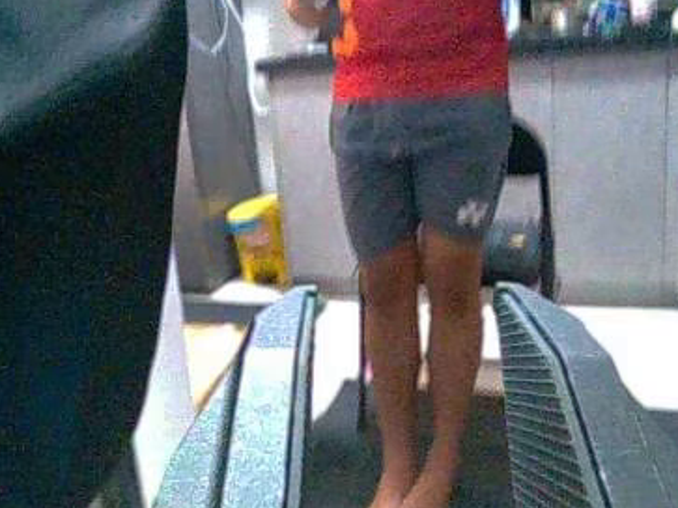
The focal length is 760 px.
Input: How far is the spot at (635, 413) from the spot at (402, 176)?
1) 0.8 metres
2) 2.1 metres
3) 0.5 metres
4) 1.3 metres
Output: 4) 1.3 metres
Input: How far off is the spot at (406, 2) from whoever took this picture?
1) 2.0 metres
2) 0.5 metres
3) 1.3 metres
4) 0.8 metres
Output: 3) 1.3 metres
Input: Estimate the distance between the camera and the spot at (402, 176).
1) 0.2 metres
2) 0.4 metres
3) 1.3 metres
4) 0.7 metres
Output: 3) 1.3 metres
